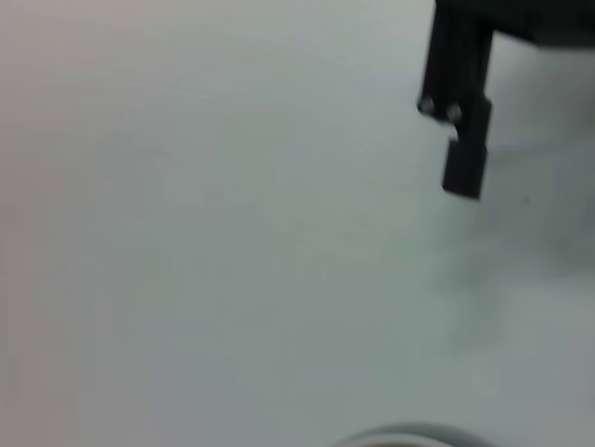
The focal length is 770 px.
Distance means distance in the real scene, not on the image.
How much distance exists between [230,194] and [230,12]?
0.309 feet

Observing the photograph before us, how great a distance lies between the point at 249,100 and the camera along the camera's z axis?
361 millimetres

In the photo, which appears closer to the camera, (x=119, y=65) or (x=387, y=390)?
(x=387, y=390)

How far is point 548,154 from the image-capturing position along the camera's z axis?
0.32 m

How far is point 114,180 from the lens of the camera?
369 millimetres

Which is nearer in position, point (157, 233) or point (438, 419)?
point (438, 419)

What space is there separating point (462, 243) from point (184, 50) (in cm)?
16.6

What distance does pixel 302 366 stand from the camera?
12.42 inches

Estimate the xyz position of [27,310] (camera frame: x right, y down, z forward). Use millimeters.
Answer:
(-126, 41, 361)

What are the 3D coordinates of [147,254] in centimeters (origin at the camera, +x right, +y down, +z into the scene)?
(-6.8, 1.4, 35.2)

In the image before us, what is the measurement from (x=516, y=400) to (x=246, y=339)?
0.365ft

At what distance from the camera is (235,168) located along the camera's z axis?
0.35 meters

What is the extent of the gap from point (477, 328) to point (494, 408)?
0.03m

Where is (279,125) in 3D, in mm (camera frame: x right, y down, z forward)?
(-8, -45, 353)

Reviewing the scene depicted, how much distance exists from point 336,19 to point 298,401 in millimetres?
175

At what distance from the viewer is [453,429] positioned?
290 millimetres

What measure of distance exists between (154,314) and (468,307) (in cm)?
13.7

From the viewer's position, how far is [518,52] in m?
0.33

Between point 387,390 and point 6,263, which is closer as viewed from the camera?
point 387,390

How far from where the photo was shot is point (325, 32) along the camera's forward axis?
1.187 feet

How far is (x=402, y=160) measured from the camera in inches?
13.04
